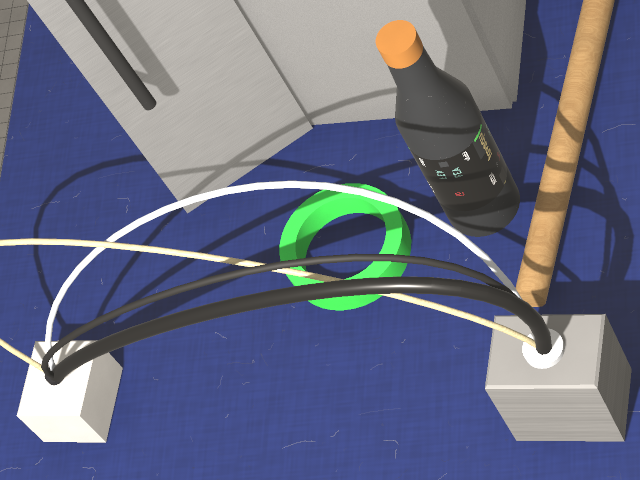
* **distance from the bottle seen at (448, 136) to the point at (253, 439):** 0.3 m
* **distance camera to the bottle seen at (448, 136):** 1.5 m
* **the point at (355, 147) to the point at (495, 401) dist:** 0.3 m
